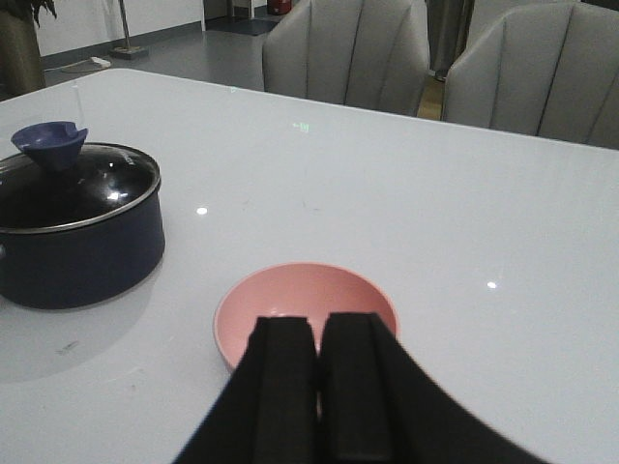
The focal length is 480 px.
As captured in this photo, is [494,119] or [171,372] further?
[494,119]

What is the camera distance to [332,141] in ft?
2.574

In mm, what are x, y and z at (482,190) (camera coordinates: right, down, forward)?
(239, -41, 651)

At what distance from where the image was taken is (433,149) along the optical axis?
0.767 metres

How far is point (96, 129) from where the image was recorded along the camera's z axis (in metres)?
0.804

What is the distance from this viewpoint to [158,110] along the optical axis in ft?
2.915

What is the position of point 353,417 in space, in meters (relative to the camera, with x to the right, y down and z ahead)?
(0.008, 0.033, 0.081)

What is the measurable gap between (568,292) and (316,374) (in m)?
0.458

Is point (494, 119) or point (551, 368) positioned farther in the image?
point (494, 119)

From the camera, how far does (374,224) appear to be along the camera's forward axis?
22.40 inches

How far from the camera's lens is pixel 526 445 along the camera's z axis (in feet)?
1.089

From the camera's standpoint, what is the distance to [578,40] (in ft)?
3.693

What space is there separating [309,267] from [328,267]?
1.6 cm

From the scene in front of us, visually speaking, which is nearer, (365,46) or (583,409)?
(583,409)

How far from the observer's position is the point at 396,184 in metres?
0.661

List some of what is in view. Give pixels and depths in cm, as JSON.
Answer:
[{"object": "bowl", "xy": [305, 301], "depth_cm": 40.8}]

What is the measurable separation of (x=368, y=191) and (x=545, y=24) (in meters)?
0.824

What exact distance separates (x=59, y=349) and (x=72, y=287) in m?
0.053
